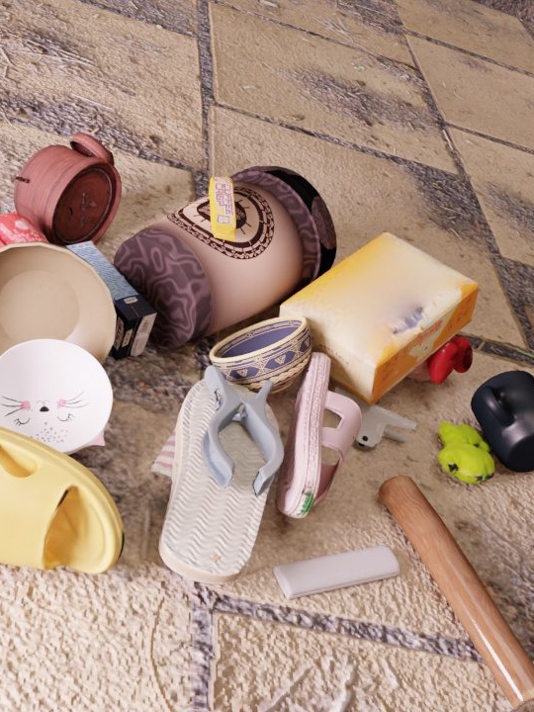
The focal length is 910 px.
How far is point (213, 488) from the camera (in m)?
0.833
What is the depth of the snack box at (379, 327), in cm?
105.9
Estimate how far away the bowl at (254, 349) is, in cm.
99.5
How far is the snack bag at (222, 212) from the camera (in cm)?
97.2
